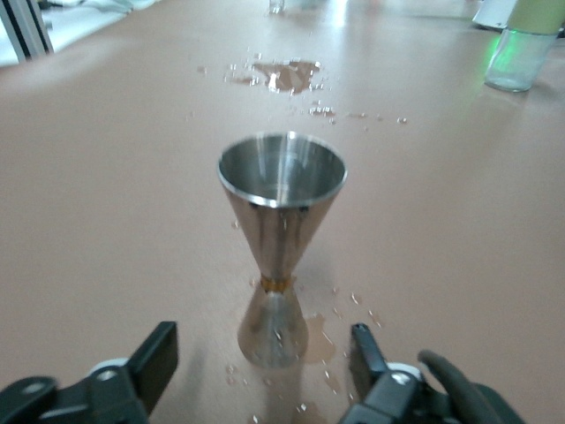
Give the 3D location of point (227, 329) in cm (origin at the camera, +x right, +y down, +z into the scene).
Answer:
(-3.4, 6.7, 20.3)

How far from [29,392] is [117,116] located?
0.382m

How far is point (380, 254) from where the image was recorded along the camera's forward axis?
10.06 inches

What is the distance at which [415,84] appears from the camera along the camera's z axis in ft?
1.827

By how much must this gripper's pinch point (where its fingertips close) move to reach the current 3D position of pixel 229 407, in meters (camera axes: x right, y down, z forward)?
(-0.018, 0.033, 0.005)

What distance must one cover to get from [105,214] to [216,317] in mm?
140

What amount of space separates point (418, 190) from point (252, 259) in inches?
6.97

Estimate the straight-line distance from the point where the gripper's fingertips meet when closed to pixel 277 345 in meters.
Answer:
0.028

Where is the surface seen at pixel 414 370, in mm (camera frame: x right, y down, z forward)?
(46, 55, 120)

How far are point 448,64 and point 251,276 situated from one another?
63.4 centimetres

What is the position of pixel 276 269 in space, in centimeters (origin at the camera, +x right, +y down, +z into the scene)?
(-0.4, 2.3, 14.6)

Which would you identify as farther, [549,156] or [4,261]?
[549,156]

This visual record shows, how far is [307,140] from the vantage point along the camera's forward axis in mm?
139

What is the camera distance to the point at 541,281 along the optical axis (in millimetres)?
242

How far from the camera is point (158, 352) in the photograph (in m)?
0.135

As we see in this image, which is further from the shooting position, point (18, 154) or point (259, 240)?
point (18, 154)

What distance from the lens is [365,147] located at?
0.384m

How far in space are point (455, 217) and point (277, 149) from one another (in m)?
0.216

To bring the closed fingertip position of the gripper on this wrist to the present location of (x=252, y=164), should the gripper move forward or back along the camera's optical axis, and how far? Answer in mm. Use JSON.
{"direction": "back", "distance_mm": 23}

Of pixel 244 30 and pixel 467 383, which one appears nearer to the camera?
pixel 467 383

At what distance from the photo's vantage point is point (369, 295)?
227 millimetres

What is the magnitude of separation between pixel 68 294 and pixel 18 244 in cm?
7.1

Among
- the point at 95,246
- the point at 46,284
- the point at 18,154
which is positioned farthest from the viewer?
the point at 18,154

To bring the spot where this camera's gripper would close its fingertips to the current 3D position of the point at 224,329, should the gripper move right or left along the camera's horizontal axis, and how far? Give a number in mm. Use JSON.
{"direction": "left", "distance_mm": 25}

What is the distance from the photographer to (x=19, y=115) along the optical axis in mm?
405

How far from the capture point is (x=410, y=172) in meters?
0.348

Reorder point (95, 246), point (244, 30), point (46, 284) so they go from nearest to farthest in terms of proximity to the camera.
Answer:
point (46, 284), point (95, 246), point (244, 30)
